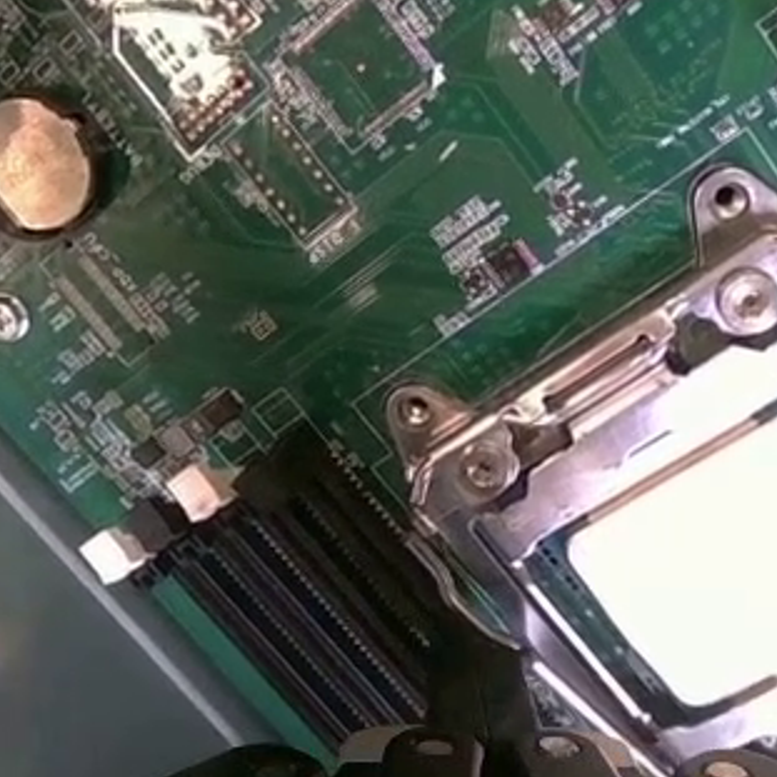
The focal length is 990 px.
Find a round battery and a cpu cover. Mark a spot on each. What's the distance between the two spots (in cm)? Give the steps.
Round battery: at (33, 163), depth ≈ 14.7 cm
Cpu cover: at (690, 351), depth ≈ 14.2 cm
Difference across the image ≈ 10.1 cm
Depth difference = 14.7 − 14.2 = 0.5 cm
Total distance = √(difference across the image² + depth difference²) = √(10.1² + 0.5²) = 10.1 cm
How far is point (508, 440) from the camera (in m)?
0.149
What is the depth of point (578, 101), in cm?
13.5
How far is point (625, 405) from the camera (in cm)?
14.3
